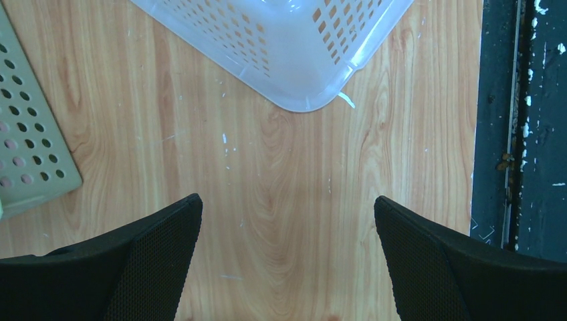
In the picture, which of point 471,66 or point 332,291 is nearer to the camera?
point 471,66

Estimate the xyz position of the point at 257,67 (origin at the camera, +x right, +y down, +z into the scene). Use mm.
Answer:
(-25, -77, 233)

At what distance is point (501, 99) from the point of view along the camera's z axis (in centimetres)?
23.5

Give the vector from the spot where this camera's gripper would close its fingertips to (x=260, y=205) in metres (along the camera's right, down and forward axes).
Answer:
(-0.025, 0.020, 0.113)

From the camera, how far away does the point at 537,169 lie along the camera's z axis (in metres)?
0.230

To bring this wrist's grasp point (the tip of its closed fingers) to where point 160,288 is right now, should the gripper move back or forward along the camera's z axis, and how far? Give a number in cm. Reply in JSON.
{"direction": "back", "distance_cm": 4.7}

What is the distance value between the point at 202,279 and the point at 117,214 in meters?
0.105

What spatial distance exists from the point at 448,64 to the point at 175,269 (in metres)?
0.240

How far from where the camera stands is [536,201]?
9.17 inches

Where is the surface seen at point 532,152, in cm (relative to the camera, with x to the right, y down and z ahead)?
(19.6, -0.9, 22.9)

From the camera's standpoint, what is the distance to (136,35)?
0.257 meters

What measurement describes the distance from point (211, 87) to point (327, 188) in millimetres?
135

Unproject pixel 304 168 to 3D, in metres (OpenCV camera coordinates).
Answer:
(0.014, 0.005, 0.253)

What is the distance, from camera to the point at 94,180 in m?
0.280

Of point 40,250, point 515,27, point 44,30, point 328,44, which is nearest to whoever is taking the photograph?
point 328,44

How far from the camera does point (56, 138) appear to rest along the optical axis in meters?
0.264

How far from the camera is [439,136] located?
9.29 inches

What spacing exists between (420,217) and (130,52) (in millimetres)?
273

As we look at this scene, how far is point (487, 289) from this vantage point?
6.5 cm

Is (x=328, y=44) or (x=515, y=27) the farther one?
(x=515, y=27)

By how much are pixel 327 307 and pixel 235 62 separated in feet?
0.771

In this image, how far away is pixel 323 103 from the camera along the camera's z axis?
24.2 centimetres

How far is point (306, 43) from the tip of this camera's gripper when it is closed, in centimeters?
9.0

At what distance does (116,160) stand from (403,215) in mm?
265

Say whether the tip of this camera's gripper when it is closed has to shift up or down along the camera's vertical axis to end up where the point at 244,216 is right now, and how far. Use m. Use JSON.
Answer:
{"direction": "down", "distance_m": 0.030}

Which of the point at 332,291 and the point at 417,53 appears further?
the point at 332,291

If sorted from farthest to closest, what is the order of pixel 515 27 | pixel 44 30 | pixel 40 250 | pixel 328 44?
pixel 40 250, pixel 44 30, pixel 515 27, pixel 328 44
